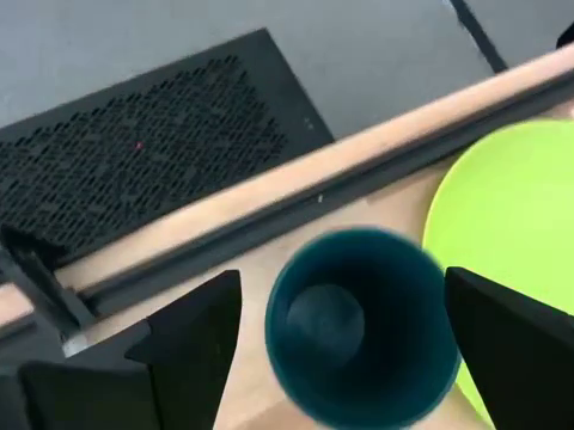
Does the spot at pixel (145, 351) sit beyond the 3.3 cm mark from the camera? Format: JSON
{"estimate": true}
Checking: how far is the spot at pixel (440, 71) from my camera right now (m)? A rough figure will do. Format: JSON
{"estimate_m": 1.30}
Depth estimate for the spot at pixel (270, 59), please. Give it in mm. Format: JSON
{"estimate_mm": 626}
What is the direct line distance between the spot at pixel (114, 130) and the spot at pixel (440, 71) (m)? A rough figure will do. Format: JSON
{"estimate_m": 1.12}
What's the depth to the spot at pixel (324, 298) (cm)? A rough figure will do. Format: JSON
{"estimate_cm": 26}
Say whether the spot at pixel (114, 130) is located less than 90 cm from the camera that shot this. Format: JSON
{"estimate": true}
